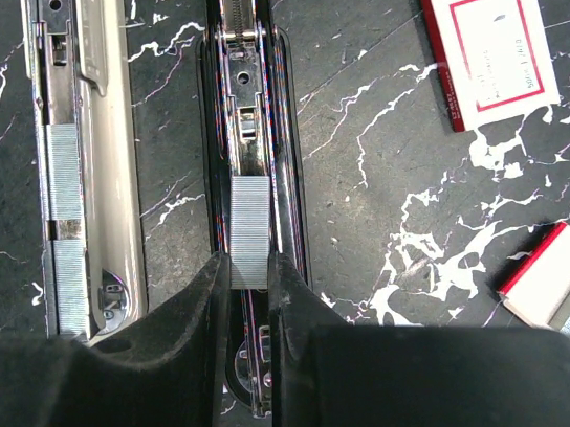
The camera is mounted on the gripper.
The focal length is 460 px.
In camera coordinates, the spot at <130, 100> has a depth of 0.181 m.
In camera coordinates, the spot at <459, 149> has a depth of 0.189 m.
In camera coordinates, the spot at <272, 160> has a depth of 0.160 m.
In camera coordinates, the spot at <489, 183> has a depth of 0.190 m.
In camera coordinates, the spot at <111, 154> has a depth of 0.174 m.
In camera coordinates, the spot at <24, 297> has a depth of 0.190 m.
